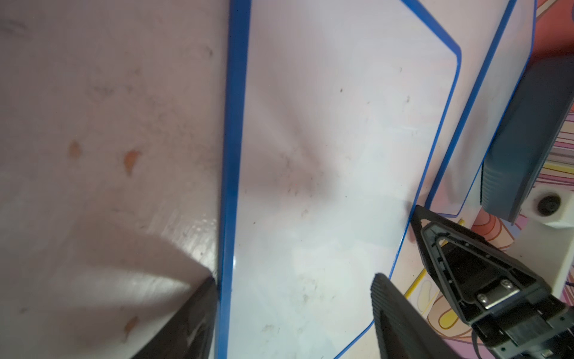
How far is the whiteboard at 353,71 displaced sideways from the gripper fingers, in centimeters? Format: JSON Positive means right.
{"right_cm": 3.4}
In the direction the gripper is pointing, how far off is the whiteboard at 353,71, in centimeters? Format: JSON
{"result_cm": 5.2}
